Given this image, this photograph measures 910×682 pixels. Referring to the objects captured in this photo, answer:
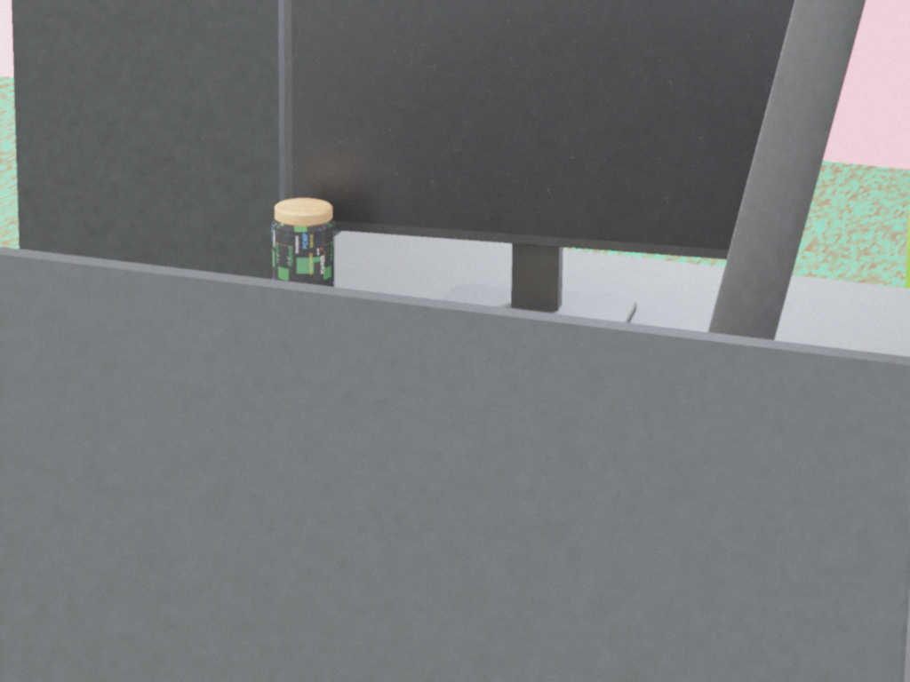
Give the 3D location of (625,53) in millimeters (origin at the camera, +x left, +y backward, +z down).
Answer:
(-189, -3614, -319)

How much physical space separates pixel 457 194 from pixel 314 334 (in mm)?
1038

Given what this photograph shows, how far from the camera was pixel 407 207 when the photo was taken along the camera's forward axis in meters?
3.725

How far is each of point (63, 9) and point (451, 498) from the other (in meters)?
1.776

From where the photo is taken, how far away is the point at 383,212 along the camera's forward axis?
373.3 centimetres

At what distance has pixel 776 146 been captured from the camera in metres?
3.100

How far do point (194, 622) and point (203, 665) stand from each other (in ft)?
0.133

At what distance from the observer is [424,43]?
3660 millimetres

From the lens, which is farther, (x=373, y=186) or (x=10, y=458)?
(x=373, y=186)

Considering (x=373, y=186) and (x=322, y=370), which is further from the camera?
(x=373, y=186)

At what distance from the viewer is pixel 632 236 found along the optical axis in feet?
12.068

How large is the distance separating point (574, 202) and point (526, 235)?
70mm

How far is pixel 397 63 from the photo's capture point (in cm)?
367.4

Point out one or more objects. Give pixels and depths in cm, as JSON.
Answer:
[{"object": "jar", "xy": [304, 242], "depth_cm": 365.2}]

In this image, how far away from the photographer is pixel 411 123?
369.2 centimetres

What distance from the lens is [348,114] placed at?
3.705 metres

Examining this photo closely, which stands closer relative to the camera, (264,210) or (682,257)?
(264,210)

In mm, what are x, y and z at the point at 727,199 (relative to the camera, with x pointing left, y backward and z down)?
(-304, -3641, -158)
